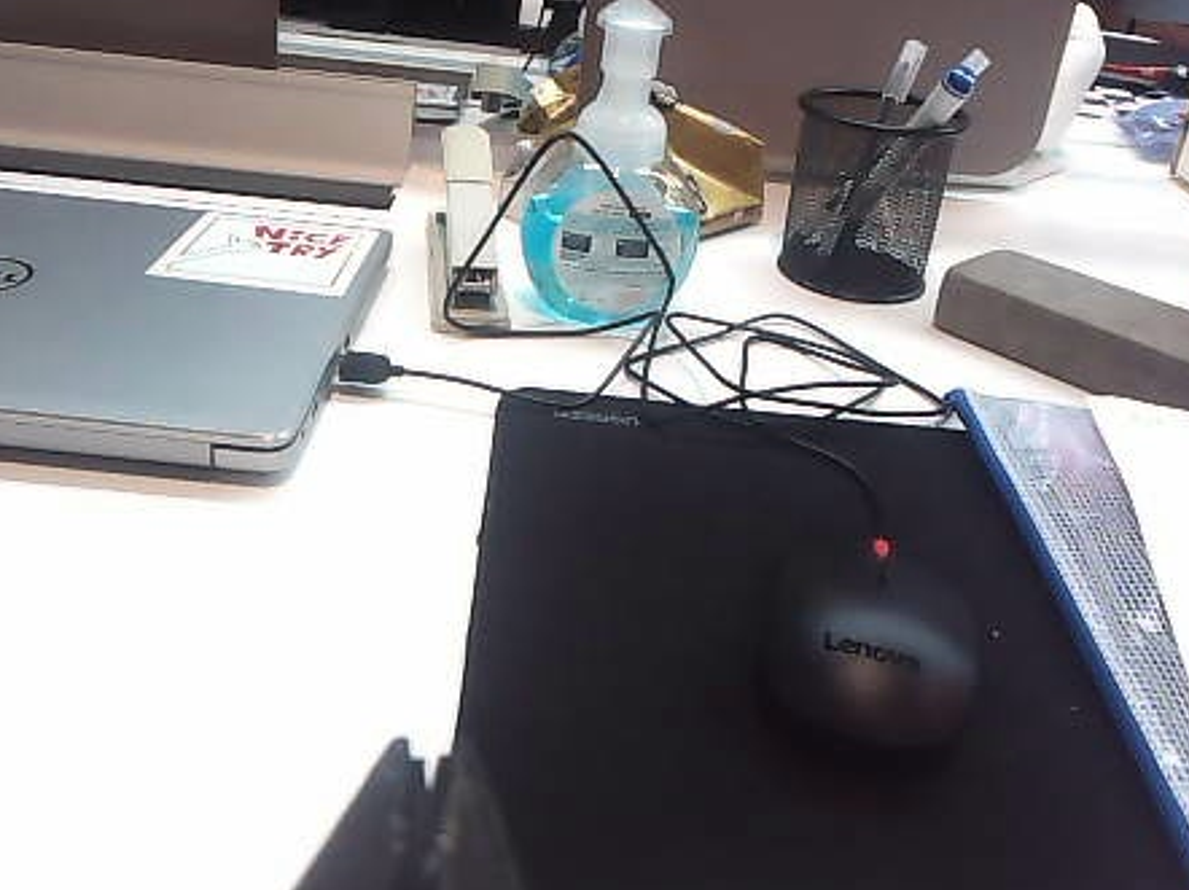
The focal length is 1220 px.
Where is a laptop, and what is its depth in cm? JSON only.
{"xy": [87, 326], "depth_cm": 50.4}
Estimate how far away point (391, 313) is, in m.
0.597
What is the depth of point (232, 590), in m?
0.392
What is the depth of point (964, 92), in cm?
65.6
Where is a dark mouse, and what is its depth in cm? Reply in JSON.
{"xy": [870, 635], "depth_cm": 35.1}
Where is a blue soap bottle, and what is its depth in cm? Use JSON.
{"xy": [595, 267], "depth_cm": 58.9}
